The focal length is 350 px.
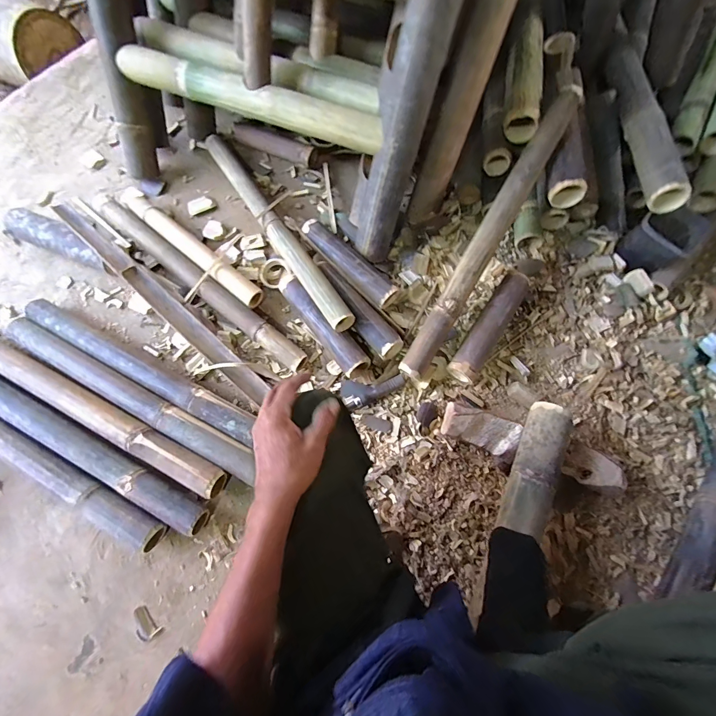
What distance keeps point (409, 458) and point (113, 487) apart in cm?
54.1

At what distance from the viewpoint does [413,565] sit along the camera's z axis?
62.3 centimetres

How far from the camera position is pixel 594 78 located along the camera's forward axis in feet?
2.761

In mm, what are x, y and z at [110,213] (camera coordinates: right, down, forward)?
(-585, -341, 825)

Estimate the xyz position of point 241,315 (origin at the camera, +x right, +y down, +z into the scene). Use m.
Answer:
(-0.245, -0.089, 0.733)

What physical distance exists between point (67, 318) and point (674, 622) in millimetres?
1010

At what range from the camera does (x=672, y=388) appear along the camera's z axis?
0.708 meters

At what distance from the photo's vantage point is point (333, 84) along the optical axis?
688 mm

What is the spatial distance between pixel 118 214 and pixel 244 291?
369 millimetres

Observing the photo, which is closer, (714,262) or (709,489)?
(709,489)

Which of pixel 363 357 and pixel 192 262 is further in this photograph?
pixel 192 262

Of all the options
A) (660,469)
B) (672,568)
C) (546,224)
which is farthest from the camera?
(546,224)

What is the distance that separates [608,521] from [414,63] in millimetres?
855

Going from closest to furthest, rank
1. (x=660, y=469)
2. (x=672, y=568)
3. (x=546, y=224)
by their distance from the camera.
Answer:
1. (x=672, y=568)
2. (x=660, y=469)
3. (x=546, y=224)

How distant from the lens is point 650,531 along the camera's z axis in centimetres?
63.4

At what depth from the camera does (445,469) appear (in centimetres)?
67.5

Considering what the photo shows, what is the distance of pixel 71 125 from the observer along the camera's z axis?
3.213ft

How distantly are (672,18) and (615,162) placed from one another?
33.5 centimetres

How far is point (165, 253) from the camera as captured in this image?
0.771 m

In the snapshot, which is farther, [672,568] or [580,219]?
[580,219]

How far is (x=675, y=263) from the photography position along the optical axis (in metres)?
0.729

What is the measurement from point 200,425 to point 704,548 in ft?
2.962

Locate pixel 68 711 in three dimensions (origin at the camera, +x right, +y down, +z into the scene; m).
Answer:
(-0.463, 0.565, 0.558)
